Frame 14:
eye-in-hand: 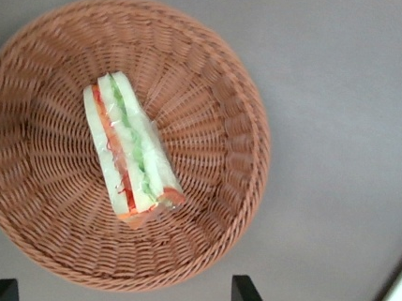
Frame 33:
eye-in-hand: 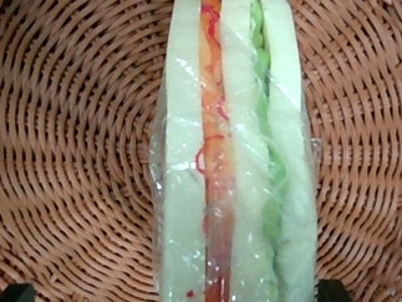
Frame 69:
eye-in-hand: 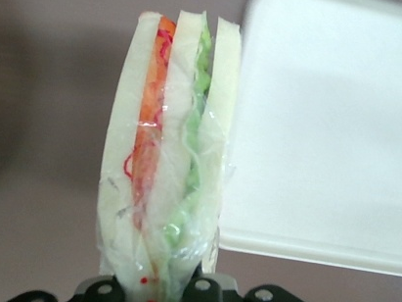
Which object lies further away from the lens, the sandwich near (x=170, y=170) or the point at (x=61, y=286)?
The point at (x=61, y=286)
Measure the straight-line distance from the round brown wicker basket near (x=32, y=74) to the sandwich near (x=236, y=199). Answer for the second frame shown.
13.2 cm
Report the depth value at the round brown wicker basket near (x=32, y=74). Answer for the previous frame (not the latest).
23.2 cm
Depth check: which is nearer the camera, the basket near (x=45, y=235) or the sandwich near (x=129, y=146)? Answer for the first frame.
The sandwich
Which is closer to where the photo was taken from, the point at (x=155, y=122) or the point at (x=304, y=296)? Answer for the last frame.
The point at (x=155, y=122)
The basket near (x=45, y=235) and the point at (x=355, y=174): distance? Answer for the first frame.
35.3 cm
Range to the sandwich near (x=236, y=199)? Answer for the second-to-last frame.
14.9 cm
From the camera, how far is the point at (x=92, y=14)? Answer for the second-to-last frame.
22.6 cm
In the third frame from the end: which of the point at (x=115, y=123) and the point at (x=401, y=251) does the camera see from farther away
The point at (x=401, y=251)
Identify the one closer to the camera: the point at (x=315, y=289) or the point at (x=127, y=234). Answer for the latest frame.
The point at (x=127, y=234)
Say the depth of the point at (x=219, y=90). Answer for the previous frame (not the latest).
16.9 cm
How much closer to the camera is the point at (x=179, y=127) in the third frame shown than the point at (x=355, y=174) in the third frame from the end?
28.9 cm
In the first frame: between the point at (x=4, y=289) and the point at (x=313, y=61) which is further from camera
The point at (x=313, y=61)
